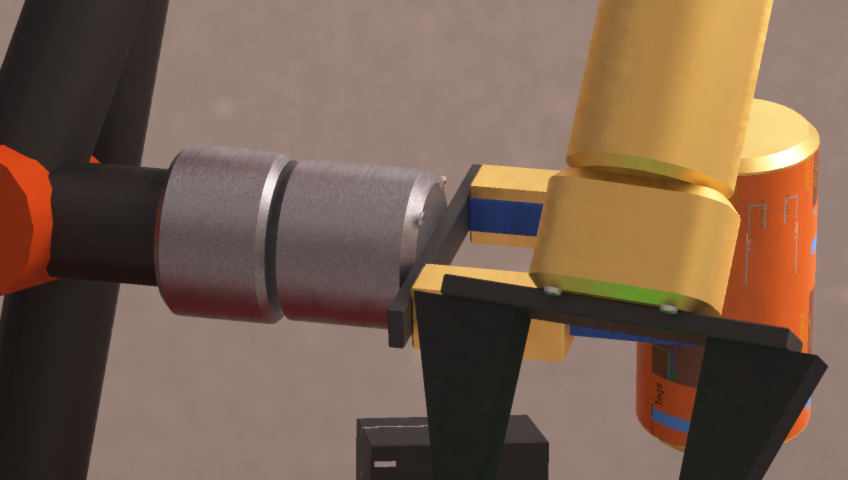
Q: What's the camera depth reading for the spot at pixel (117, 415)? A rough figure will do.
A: 4.9 m.
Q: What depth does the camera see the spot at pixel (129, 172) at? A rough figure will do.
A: 1.2 m.
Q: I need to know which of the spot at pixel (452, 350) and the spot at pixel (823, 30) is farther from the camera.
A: The spot at pixel (823, 30).
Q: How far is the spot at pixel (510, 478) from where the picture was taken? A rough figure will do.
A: 1.7 m.
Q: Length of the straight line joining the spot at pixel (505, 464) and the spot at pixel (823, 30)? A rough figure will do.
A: 3.4 m.
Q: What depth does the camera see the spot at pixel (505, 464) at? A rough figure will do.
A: 1.7 m.
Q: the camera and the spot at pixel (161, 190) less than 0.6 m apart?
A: No.
